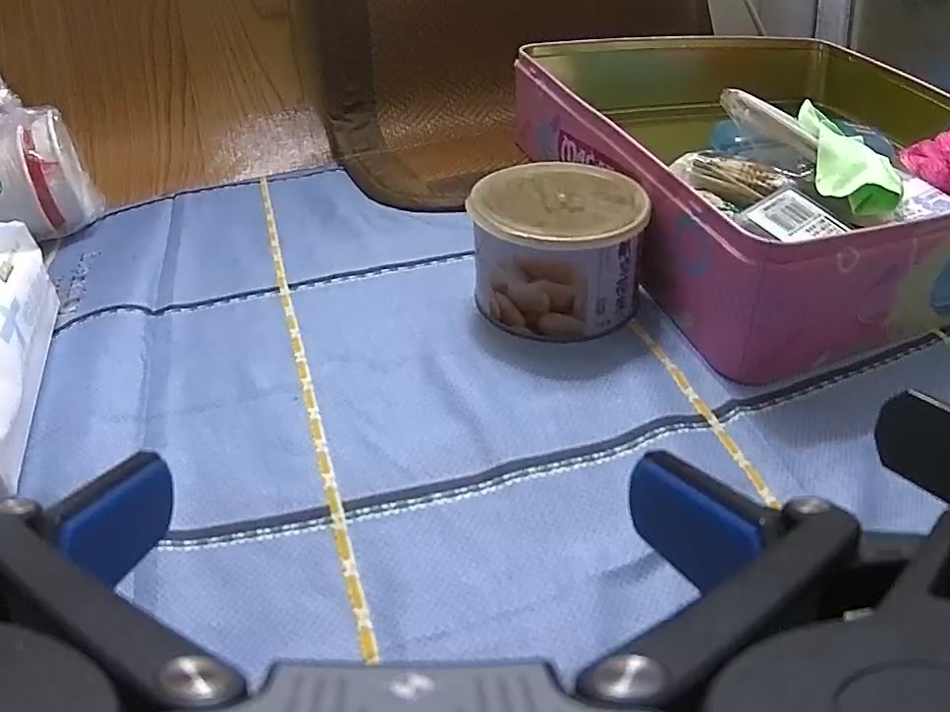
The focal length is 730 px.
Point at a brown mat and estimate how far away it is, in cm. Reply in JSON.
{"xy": [512, 6], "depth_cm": 53.4}
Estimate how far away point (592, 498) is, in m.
0.243
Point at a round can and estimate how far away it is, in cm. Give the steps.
Location: (555, 247)
Endpoints: (475, 251), (639, 251)
Apparent span = 639 − 475 = 164 px
Actual span ≈ 7.1 cm
Depth = focal length × actual span ÷ apparent span = 730 × 7.1 ÷ 164 = 31.6 cm
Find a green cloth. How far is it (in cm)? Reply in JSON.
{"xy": [847, 163], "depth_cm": 32.4}
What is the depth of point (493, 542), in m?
0.229
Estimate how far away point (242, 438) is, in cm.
27.5
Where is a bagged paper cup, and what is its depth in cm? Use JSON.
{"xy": [10, 184], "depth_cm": 41.4}
